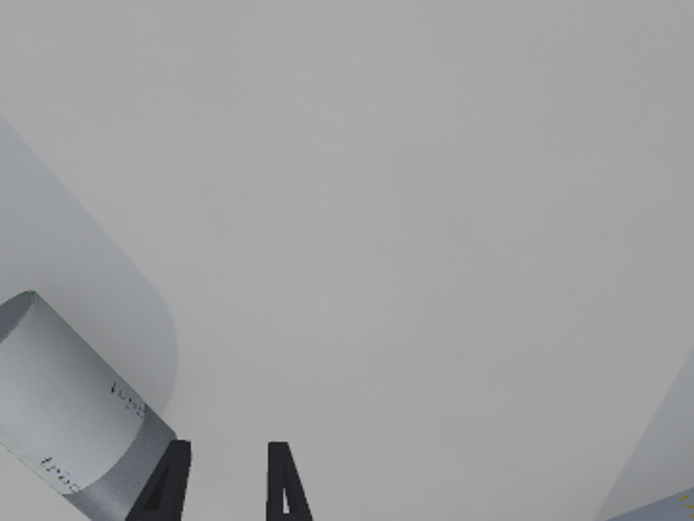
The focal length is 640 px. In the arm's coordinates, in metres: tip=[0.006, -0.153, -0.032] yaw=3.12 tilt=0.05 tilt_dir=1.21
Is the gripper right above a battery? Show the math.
Battery: at (56, 406)
Spot straight below the gripper: (247, 306)
Offset right in the image ≈ -0.046 m
Offset up in the image ≈ -0.011 m
Image right, in the arm's axes = (cos(yaw), sin(yaw)) = (cos(3.12), sin(3.12)) = (-1.000, 0.022)
Image up, in the arm's axes = (-sin(yaw), cos(yaw)) = (-0.022, -1.000)
Move = offset right × image right + offset up × image up = -0.046 × (-1.000, 0.022) + (-0.011) × (-0.022, -1.000) = (0.046, 0.010) m
New position = tip + move = (0.006, -0.153) + (0.046, 0.010) = (0.052, -0.143) m
Length of the move = √(0.046² + 0.010²) = 0.047 m
Lined up (within 0.02 m)? 0.047 ≥ 0.02, so no
